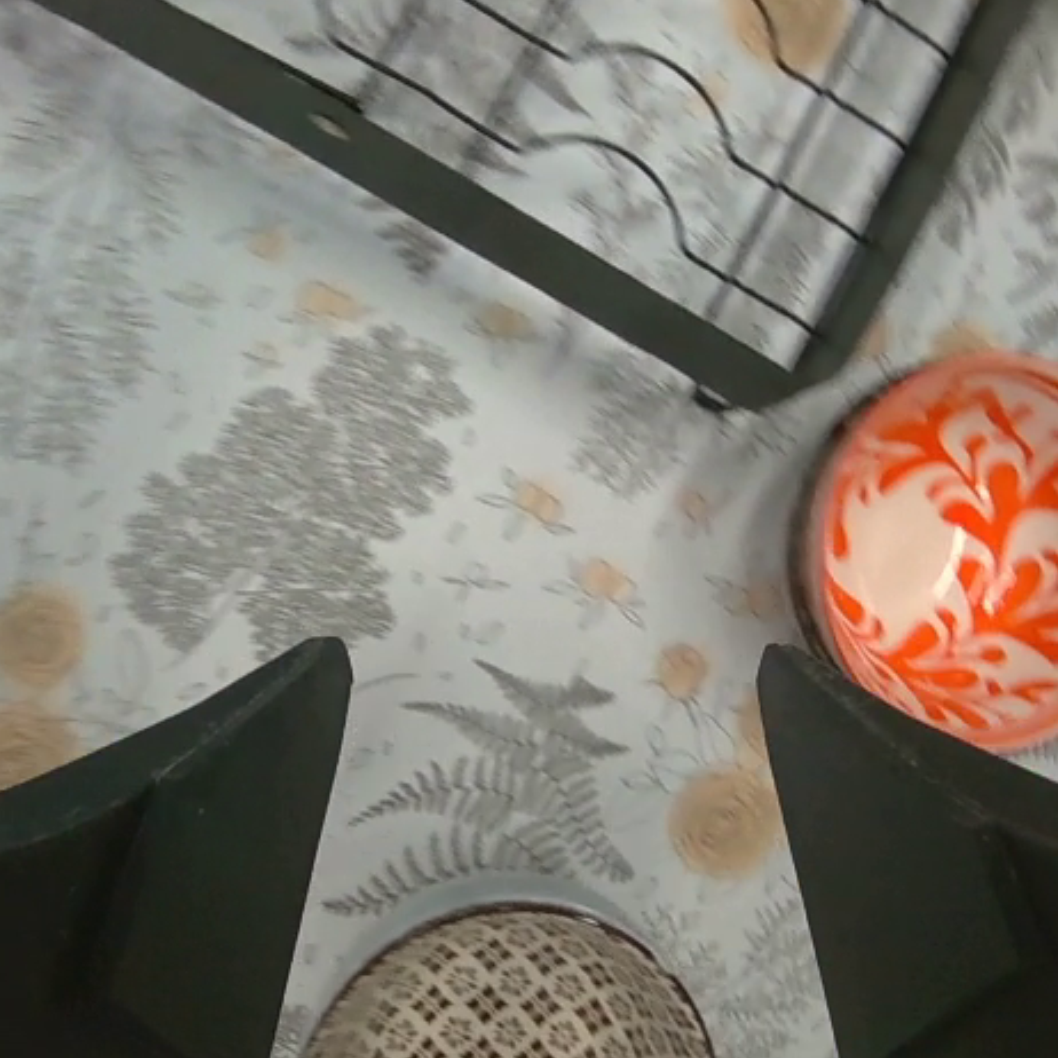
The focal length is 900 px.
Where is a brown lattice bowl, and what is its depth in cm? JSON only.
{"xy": [509, 997], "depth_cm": 28.5}
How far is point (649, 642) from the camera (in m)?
0.313
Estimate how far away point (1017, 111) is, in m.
0.331
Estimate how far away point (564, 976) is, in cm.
28.4
